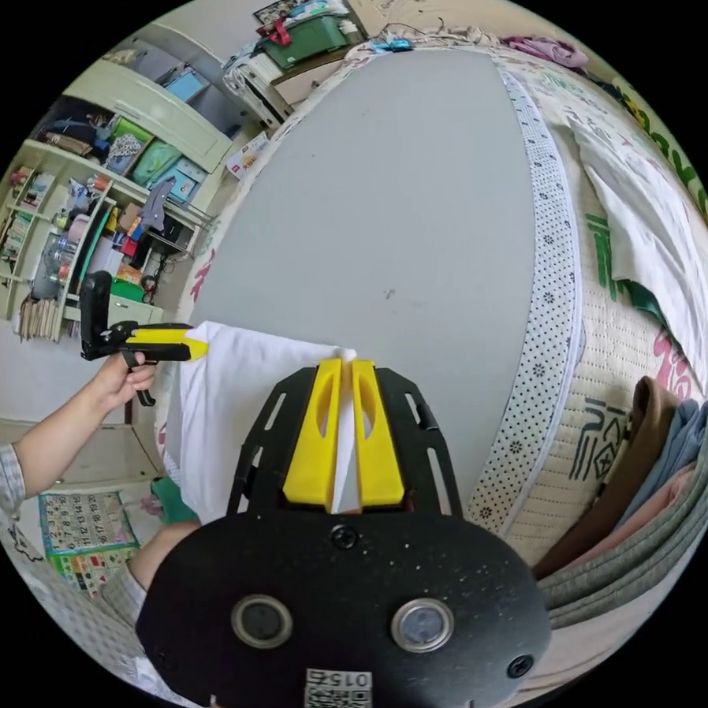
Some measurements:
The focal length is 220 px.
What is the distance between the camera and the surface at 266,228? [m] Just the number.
0.306
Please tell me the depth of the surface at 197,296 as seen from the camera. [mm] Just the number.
372
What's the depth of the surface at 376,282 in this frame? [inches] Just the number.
8.6
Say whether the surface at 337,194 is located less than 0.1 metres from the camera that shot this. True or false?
false
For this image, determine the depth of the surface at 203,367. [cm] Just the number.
26.2
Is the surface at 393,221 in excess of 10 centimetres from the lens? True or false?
true
